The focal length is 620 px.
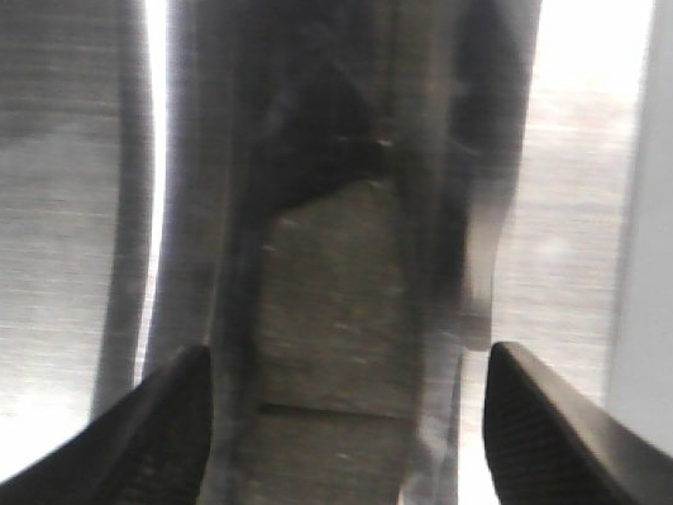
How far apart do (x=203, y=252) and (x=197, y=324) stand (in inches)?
0.67

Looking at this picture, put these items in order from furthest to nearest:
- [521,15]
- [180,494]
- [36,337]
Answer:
[36,337]
[521,15]
[180,494]

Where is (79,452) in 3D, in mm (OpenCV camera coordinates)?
(-32, 25, 79)

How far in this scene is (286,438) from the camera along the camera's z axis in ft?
0.460

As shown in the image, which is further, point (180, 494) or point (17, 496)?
point (180, 494)

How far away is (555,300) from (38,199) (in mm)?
117

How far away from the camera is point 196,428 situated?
0.361ft

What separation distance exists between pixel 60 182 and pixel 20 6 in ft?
0.124

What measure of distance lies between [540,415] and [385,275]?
0.049m

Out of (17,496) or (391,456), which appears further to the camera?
(391,456)

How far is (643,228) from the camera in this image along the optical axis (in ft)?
0.460

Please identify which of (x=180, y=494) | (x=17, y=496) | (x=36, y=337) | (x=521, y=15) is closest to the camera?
(x=17, y=496)

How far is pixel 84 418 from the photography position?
15.1 centimetres

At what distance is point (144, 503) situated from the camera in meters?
0.081

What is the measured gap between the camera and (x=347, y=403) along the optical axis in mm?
138

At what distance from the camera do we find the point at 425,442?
146 millimetres

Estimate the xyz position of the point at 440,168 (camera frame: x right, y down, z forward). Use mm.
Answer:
(23, -18, 134)

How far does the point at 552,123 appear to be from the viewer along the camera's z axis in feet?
0.428

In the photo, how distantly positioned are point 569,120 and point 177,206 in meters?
0.087

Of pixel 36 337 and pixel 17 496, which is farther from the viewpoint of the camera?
pixel 36 337

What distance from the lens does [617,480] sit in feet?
0.231

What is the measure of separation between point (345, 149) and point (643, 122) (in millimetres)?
63

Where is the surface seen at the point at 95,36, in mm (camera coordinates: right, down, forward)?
(-51, -46, 133)
